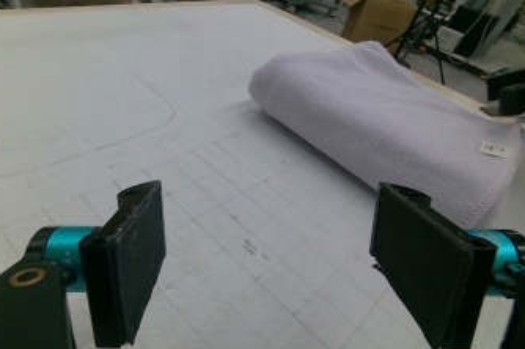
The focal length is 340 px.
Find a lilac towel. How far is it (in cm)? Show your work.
Pixel: (396, 132)
Edges: (275, 58), (504, 189)
Size in the image = √((504 − 275)² + (189 − 58)²) = 264 px
True size ≈ 17.3 cm
Distance from the camera = focal length × true size ÷ size in the image = 340 × 17.3 ÷ 264 = 22.3 cm
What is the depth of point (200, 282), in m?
0.159
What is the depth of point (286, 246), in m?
0.187
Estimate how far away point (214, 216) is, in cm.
19.2
